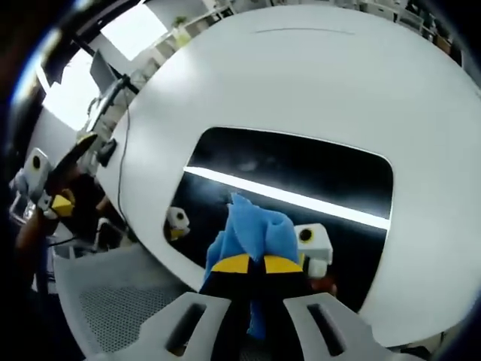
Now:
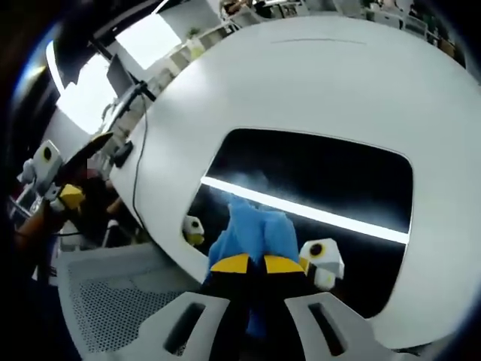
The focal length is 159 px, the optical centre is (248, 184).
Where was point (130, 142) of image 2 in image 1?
[113, 140]
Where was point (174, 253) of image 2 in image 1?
[160, 249]
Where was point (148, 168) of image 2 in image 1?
[131, 165]
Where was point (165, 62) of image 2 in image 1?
[150, 51]
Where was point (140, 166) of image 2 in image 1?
[124, 163]
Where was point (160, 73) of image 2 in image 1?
[145, 63]
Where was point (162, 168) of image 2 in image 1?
[145, 165]
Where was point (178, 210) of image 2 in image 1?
[161, 208]
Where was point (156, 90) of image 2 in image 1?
[140, 82]
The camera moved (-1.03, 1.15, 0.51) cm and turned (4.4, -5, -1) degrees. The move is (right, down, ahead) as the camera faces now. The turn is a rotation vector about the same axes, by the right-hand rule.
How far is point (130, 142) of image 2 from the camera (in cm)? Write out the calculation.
Same point in image 1: (113, 140)
Lens distortion: too large to triangulate
Depth by eye ≈ 39.4 cm
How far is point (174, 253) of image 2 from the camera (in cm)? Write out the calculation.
Same point in image 1: (160, 249)
Lens distortion: too large to triangulate
Depth by eye ≈ 17.3 cm
